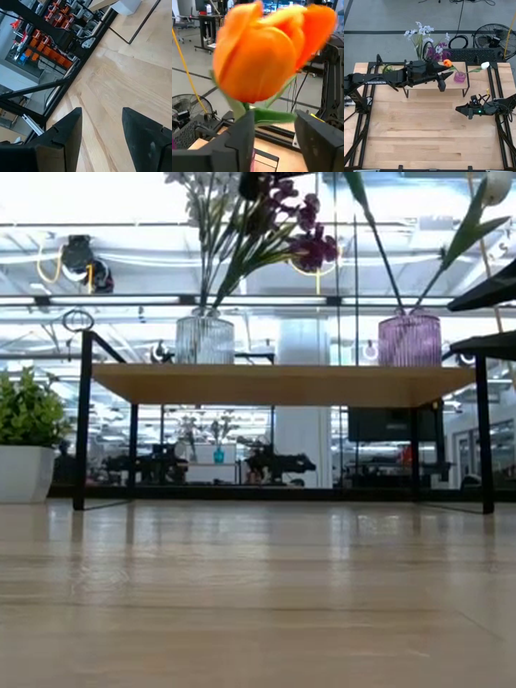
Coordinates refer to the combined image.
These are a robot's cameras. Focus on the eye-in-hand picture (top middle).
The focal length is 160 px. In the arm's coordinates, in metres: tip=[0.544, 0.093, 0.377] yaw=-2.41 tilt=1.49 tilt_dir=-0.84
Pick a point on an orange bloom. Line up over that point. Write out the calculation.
Orange bloom: pixel (267, 52)
Going straight down, the gripper lands at: (273, 114)
Offset right in the image ≈ -0.009 m
Offset up in the image ≈ -0.005 m, ignoring height (the point only appears above the landing spot because of the viewpoint)
Image right, in the arm's axes = (cos(yaw), sin(yaw)) = (cos(-2.41), sin(-2.41)) = (-0.744, -0.668)
Image up, in the arm's axes = (-sin(yaw), cos(yaw)) = (0.668, -0.744)
Move = offset right × image right + offset up × image up = -0.009 × (-0.744, -0.668) + (-0.005) × (0.668, -0.744) = (0.003, 0.010) m
New position = tip + move = (0.544, 0.093) + (0.003, 0.010) = (0.547, 0.103) m
Distance to move = √(0.003² + 0.010²) = 0.010 m
Lined up before the move (within 0.02 m)? 0.010 < 0.02, so yes
